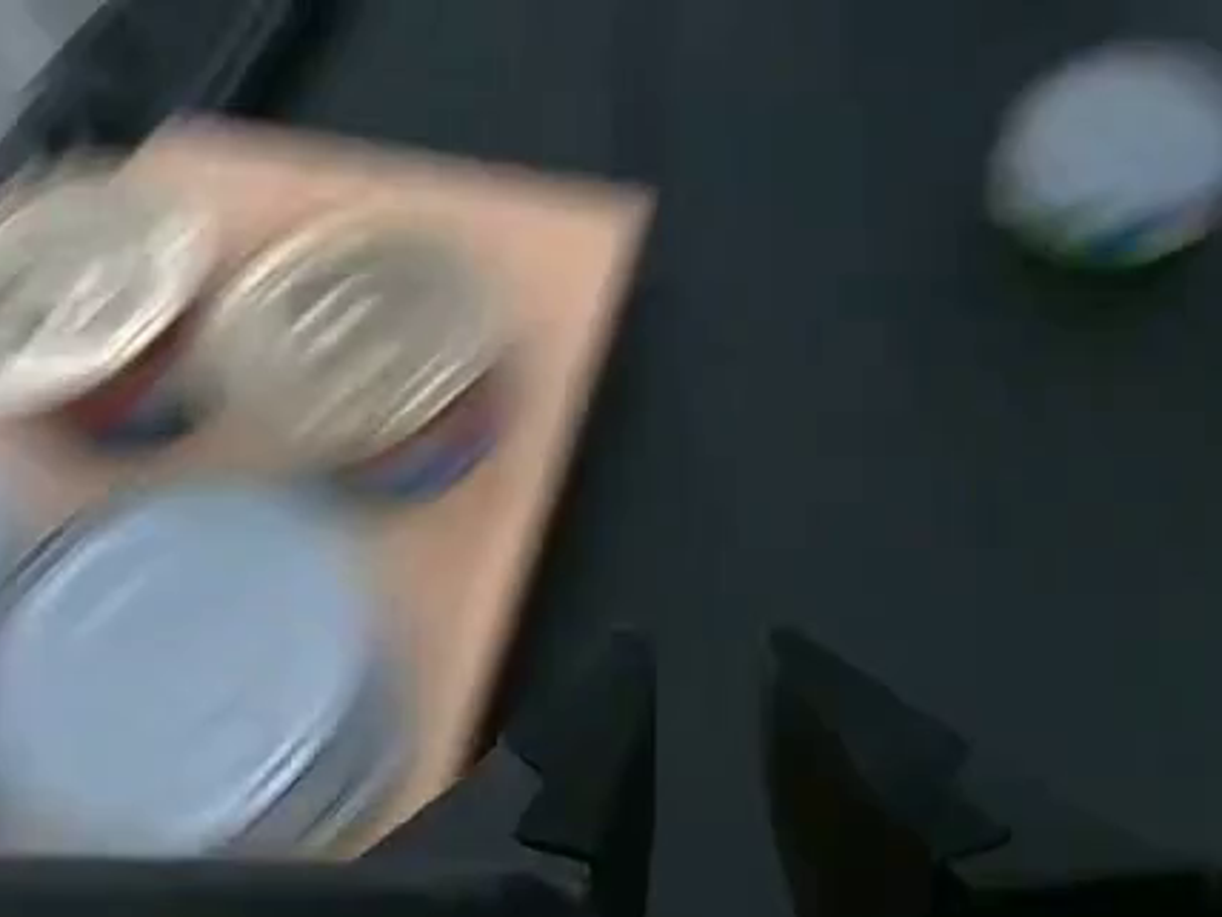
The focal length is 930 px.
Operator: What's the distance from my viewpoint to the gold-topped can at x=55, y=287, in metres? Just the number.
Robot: 0.271
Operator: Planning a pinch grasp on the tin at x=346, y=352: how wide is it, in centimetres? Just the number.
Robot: 8.8
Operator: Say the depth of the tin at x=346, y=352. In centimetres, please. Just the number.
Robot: 26.1
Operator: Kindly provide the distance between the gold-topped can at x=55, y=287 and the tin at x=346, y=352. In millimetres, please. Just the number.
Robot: 93
